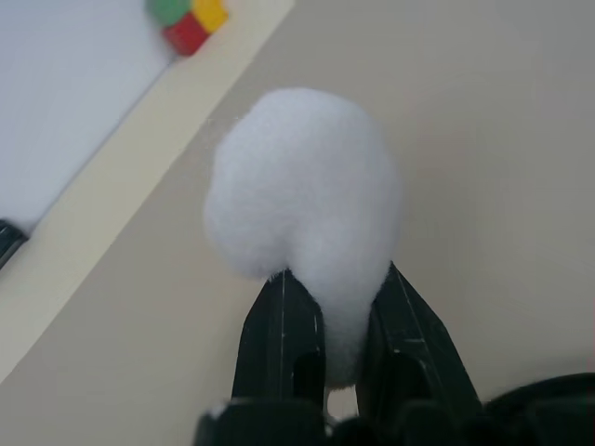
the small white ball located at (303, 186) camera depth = 2.7 in.
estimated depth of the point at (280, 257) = 2.9 in.
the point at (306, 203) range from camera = 2.7 in.
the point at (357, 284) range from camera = 2.6 in.
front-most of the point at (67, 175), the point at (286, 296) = The point at (286, 296).
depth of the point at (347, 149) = 2.8 in.
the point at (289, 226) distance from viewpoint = 2.8 in.
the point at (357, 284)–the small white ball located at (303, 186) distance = 0.8 in.
